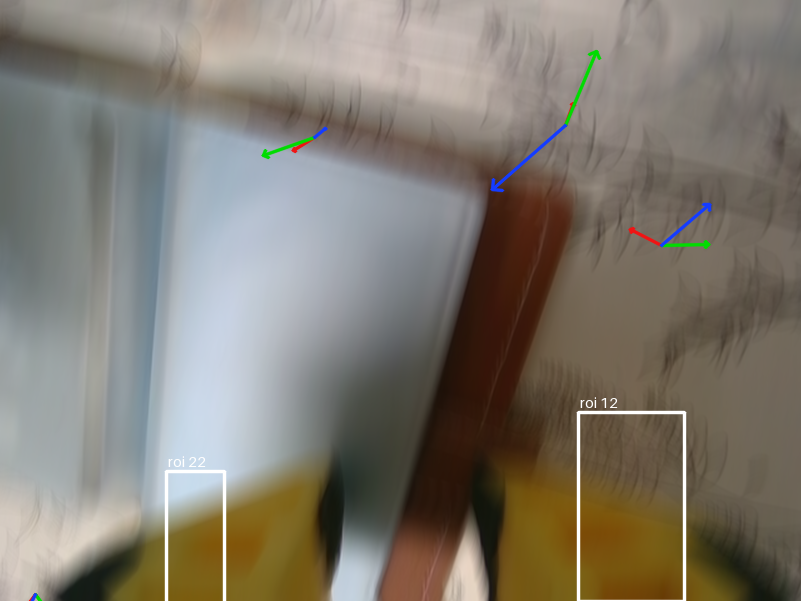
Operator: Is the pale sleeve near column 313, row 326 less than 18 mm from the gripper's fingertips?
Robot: no
